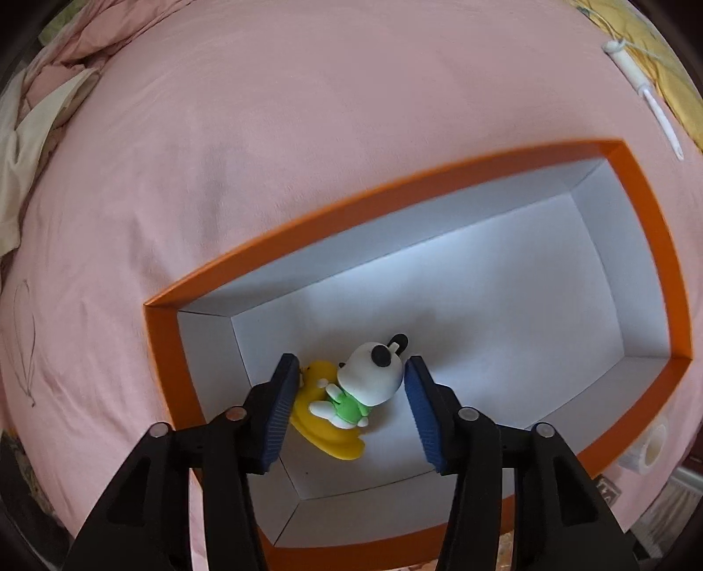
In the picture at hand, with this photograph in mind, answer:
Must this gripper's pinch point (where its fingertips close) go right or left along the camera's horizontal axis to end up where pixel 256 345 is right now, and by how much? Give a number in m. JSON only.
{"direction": "left", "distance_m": 0.050}

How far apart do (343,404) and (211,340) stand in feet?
0.231

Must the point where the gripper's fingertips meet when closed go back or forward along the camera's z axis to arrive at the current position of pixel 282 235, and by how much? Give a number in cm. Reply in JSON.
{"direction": "back", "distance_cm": 4.9}

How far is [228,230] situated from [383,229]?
0.322 feet

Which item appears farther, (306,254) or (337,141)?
(337,141)

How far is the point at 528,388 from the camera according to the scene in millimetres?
121

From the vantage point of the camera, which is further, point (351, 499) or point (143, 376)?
point (143, 376)

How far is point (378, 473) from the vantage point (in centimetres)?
12.5

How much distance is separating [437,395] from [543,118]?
0.705 ft

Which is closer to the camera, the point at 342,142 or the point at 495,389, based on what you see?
the point at 495,389

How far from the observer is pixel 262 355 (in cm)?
13.8

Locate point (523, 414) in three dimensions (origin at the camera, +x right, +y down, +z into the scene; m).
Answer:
(0.099, 0.069, 0.119)

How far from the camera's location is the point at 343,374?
10.7 cm

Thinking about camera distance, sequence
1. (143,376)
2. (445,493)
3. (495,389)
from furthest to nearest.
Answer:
1. (143,376)
2. (495,389)
3. (445,493)

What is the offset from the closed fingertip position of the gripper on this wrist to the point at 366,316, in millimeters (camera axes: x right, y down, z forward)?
(9, -24, 4)

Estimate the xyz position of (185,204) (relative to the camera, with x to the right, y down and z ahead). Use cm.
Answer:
(-11.4, -6.2, 15.6)

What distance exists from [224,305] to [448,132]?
16.5cm

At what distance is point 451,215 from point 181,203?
172 mm

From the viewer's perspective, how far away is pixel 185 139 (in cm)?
16.5

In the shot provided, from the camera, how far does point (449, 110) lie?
0.143m

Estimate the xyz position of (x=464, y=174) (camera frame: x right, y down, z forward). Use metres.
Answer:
(0.039, -0.041, 0.080)

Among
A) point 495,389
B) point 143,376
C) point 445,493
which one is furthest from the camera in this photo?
point 143,376

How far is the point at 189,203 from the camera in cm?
15.5

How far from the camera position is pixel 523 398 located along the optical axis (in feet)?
0.395

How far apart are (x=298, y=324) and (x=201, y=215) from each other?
9.8 cm

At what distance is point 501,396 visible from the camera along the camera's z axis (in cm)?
12.2

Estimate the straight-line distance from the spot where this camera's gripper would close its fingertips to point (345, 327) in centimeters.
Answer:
1.8
